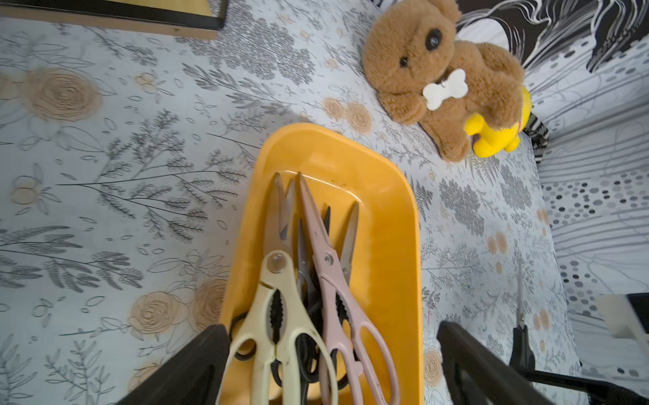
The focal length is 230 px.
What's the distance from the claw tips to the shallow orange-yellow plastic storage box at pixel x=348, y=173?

6.8 in

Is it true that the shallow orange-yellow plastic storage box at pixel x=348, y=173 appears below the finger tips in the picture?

no

